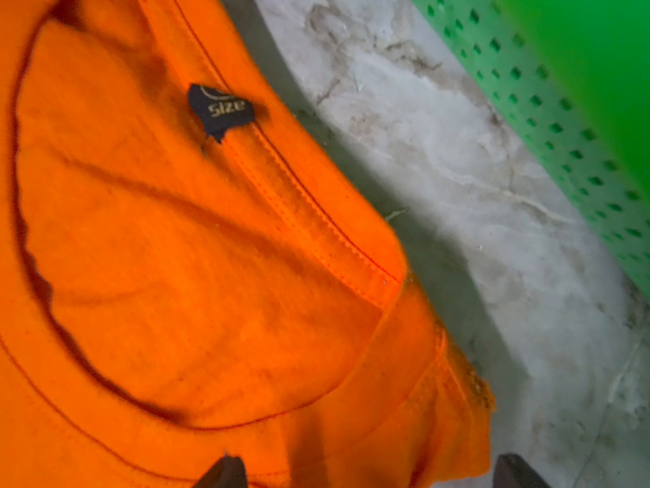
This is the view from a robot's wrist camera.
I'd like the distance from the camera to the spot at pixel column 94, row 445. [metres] 0.133
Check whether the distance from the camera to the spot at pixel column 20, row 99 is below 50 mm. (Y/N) N
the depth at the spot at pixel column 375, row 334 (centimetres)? 10.5
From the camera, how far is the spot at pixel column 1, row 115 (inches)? 5.3
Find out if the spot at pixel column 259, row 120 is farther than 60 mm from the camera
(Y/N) Y
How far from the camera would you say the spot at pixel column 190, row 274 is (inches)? 5.0
